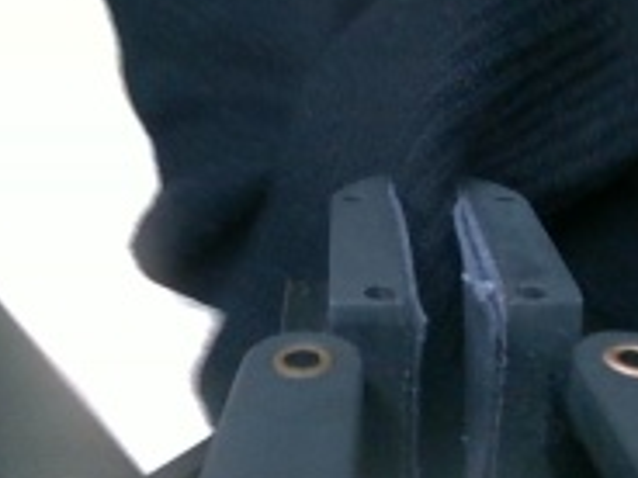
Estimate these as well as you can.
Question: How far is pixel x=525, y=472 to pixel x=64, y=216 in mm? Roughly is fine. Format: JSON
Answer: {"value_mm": 140}

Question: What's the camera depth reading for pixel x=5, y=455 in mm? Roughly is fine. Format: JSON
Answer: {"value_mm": 238}

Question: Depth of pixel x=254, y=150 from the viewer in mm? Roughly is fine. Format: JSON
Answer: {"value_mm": 151}

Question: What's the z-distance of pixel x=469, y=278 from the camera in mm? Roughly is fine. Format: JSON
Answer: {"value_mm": 84}

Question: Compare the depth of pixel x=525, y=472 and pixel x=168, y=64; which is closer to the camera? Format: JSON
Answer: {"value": "pixel x=525, y=472"}

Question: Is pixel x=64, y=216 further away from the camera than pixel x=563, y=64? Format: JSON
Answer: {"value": true}

